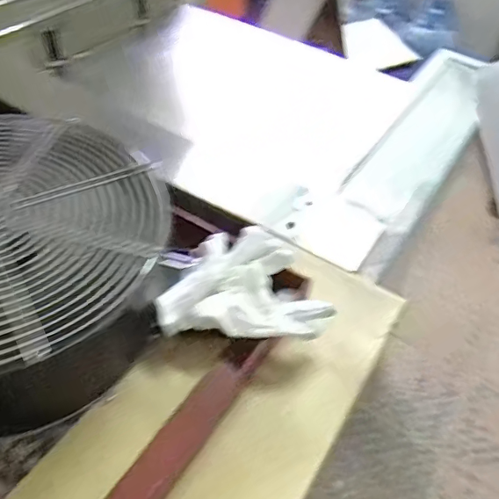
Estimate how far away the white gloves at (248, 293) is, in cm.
50.6
